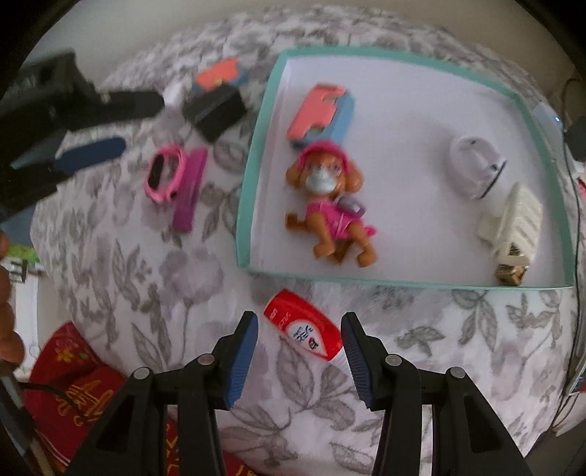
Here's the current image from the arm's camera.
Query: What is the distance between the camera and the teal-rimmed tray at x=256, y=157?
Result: 0.147 m
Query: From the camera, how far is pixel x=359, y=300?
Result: 0.143 m
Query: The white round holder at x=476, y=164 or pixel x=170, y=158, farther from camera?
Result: Pixel x=170, y=158
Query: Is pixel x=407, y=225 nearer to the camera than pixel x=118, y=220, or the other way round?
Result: Pixel x=407, y=225
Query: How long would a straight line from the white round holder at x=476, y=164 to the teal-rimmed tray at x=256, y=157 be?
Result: 0.185 m
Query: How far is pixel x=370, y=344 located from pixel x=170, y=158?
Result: 0.244 m
